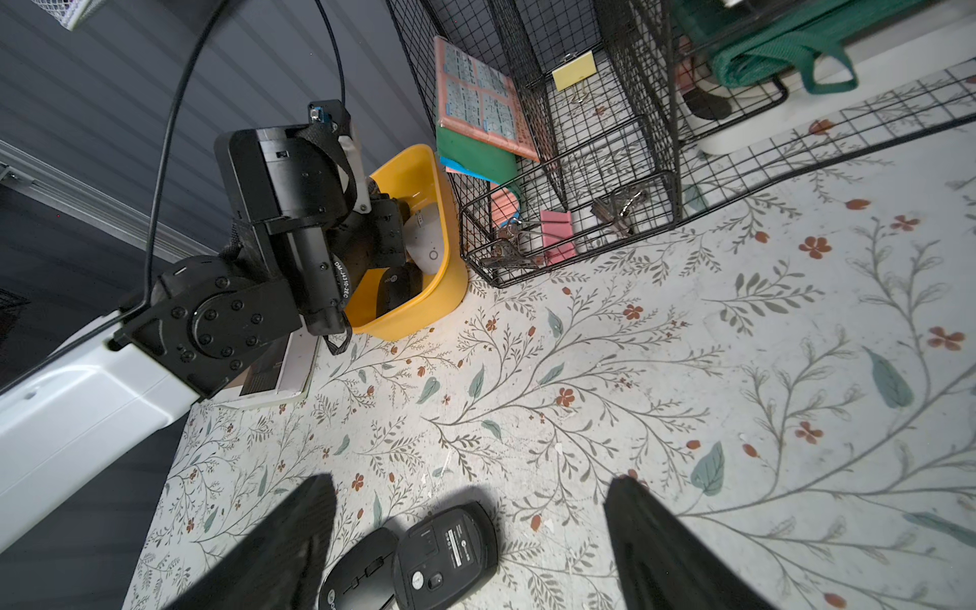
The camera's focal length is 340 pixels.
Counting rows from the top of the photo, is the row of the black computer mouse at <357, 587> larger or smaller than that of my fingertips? Larger.
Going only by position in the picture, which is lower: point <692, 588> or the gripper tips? Point <692, 588>.
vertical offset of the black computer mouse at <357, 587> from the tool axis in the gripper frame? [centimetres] Down 25.6 cm.
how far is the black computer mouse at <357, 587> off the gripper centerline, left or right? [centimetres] Left 10.2 cm.
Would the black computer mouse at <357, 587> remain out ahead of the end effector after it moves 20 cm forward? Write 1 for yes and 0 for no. 0
